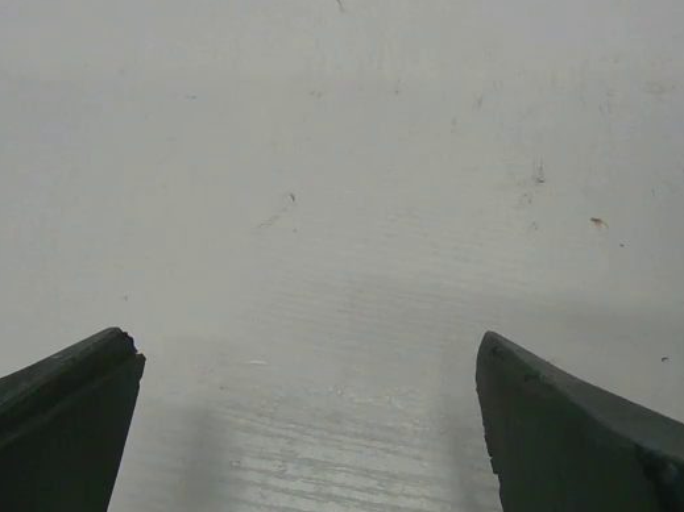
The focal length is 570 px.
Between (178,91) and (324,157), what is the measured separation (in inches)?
3.08

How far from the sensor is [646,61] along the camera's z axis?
263 millimetres

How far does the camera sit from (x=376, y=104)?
0.832 feet

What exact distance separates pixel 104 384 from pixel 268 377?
78 millimetres

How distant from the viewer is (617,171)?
0.232 metres

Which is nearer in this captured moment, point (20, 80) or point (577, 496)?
point (577, 496)

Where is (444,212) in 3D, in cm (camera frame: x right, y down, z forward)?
(4.0, -1.7, 22.4)

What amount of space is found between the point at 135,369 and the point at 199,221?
0.302 feet

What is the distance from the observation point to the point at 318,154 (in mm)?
240

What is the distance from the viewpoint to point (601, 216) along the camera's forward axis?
222 mm

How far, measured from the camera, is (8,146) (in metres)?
0.246

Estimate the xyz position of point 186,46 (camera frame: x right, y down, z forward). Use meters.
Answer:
(-0.075, -0.101, 0.275)

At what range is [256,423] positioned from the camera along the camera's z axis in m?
0.185

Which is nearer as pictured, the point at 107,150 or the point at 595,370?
the point at 595,370

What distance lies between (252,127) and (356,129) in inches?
1.78

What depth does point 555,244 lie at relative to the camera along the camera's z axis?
216mm

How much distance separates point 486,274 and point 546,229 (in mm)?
31

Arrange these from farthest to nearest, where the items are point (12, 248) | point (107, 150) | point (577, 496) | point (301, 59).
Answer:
point (301, 59) → point (107, 150) → point (12, 248) → point (577, 496)

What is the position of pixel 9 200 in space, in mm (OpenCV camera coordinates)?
(-138, -23, 232)

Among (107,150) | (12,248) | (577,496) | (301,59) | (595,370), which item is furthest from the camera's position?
(301,59)

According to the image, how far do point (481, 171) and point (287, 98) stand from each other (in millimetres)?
91

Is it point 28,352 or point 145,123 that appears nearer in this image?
point 28,352

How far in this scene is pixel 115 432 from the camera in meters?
0.128
